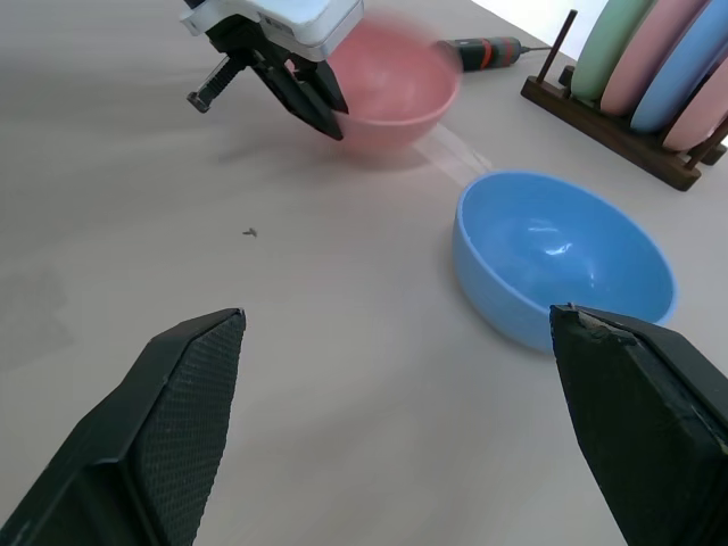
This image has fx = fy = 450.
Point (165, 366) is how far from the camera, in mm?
69 millimetres
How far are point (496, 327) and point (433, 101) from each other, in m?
0.208 metres
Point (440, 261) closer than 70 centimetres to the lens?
yes
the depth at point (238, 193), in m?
0.304 metres
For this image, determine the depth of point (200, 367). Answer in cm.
7.6 centimetres
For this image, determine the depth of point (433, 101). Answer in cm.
37.1 centimetres
